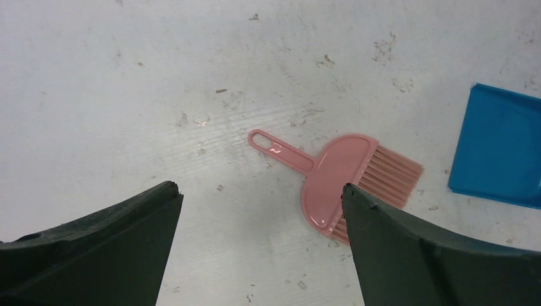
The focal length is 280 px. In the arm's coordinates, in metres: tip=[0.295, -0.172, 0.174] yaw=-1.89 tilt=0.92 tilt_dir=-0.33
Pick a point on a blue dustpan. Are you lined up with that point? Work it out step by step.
Blue dustpan: pixel (496, 165)
Where the gripper would land if lowered straight down: (262, 175)
Gap right in the picture ≈ 0.270 m
Gap up in the picture ≈ 0.014 m
Picture right, in the arm's axes = (cos(yaw), sin(yaw)) = (cos(-1.89), sin(-1.89)) = (-0.314, -0.949)
Picture up, in the arm's axes = (-sin(yaw), cos(yaw)) = (0.949, -0.314)
Move = gap right × picture right + gap up × picture up = 0.270 × (-0.314, -0.949) + 0.014 × (0.949, -0.314) = (-0.071, -0.261) m
New position = tip + move = (0.295, -0.172) + (-0.071, -0.261) = (0.224, -0.433) m
Distance to move = √((-0.071)² + (-0.261)²) = 0.270 m
Lined up (within 0.02 m)? 0.270 ≥ 0.02, so no
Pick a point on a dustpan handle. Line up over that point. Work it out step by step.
Dustpan handle: pixel (282, 151)
Where the gripper would land if lowered straight down: (262, 175)
Gap right in the picture ≈ 0.023 m
Gap up in the picture ≈ 0.028 m
Picture right, in the arm's axes = (cos(yaw), sin(yaw)) = (cos(-1.89), sin(-1.89)) = (-0.314, -0.949)
Picture up, in the arm's axes = (-sin(yaw), cos(yaw)) = (0.949, -0.314)
Move = gap right × picture right + gap up × picture up = 0.023 × (-0.314, -0.949) + 0.028 × (0.949, -0.314) = (0.019, -0.031) m
New position = tip + move = (0.295, -0.172) + (0.019, -0.031) = (0.314, -0.203) m
Distance to move = √(0.019² + (-0.031)²) = 0.036 m
Lined up before the move (within 0.02 m)? 0.036 ≥ 0.02, so no
